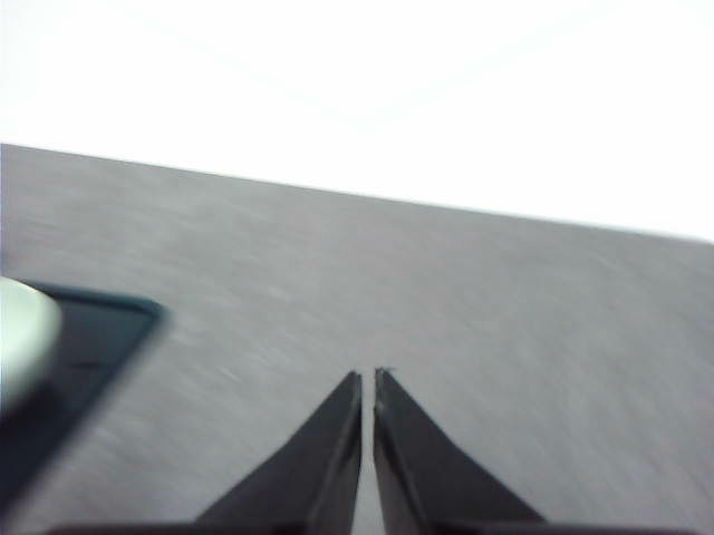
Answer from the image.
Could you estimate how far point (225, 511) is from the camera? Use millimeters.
roughly 70 millimeters
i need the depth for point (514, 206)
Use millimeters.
roughly 708 millimeters
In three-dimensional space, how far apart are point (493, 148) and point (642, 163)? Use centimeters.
roughly 19.1 centimeters
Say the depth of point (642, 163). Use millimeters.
roughly 659 millimeters
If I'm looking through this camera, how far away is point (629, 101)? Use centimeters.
roughly 62.3 centimeters
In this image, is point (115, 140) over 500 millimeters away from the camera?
yep
